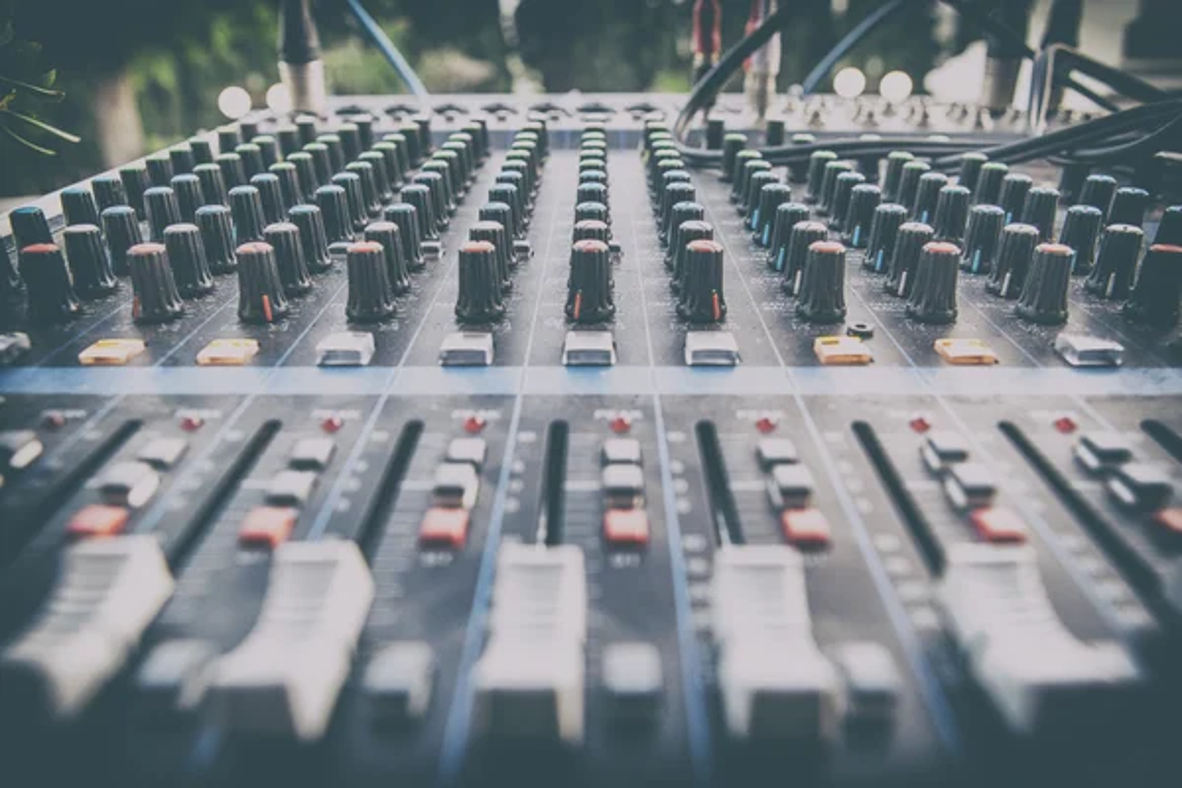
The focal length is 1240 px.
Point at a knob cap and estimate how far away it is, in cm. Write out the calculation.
Position in the image: (824, 284)
Opposite edges: (818, 322), (828, 241)
Span in the image = √((828 − 818)² + (322 − 241)²) = 82 px
Actual span ≈ 1.5 cm
Distance = focal length × actual span ÷ span in the image = 1240 × 1.5 ÷ 82 = 22.7 cm
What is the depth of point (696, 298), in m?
0.230
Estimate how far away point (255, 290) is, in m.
0.229
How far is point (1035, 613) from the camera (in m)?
0.152
